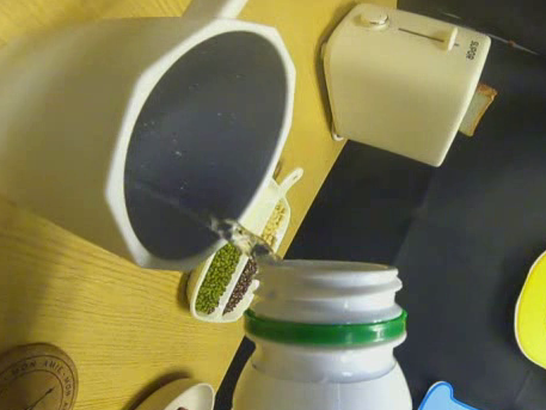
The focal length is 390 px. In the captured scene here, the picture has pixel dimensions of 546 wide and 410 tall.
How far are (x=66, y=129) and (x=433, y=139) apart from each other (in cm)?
45.4

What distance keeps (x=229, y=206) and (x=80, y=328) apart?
6.73 inches

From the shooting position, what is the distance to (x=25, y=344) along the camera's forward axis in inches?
7.10

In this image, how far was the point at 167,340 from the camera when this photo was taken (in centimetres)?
35.5

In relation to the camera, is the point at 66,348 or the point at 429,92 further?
the point at 429,92

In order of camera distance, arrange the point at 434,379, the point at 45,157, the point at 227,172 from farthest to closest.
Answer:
the point at 434,379
the point at 227,172
the point at 45,157

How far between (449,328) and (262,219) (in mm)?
469

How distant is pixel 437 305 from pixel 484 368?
173mm

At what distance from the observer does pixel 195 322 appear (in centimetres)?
40.0

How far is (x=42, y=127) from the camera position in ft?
0.272

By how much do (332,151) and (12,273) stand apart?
57.0 cm

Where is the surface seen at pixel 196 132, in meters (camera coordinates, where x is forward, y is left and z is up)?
(0.139, 0.028, 0.031)

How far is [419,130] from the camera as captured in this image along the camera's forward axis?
0.452m

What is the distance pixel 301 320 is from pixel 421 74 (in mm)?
364

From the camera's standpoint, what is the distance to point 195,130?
139mm

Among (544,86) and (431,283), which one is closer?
(431,283)

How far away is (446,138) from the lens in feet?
1.452

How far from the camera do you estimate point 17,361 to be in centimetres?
17.1

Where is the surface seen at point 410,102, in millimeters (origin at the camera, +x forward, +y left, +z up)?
(403, -142, 137)

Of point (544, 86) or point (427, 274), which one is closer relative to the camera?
point (427, 274)

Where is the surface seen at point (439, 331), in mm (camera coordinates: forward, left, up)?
(640, -308, -258)

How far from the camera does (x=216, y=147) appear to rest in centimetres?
13.9

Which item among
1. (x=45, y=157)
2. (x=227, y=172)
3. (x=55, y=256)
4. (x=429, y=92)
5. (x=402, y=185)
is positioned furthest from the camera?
(x=402, y=185)
